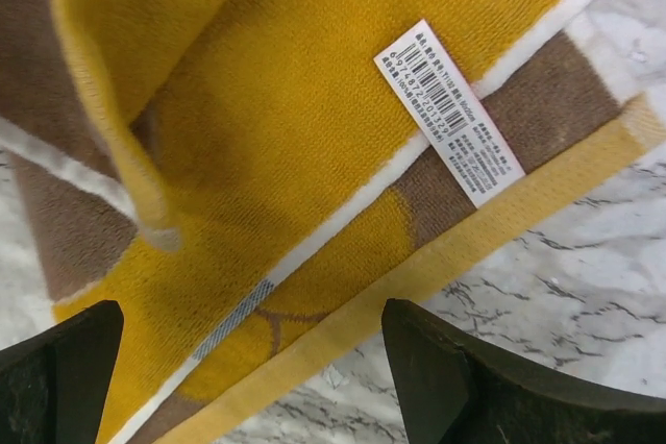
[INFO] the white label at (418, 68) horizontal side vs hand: right
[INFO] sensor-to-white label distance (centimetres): 11.8
